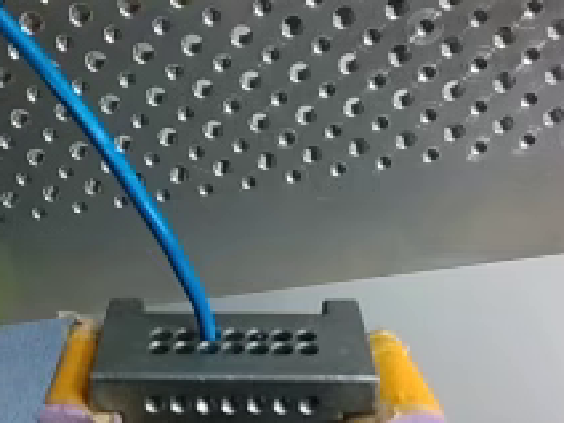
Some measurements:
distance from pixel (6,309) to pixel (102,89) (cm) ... 13.9
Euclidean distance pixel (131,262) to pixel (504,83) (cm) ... 18.1
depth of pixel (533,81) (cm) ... 32.1
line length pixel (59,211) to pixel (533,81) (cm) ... 20.7
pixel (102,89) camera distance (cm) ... 31.9
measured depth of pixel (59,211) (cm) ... 35.6
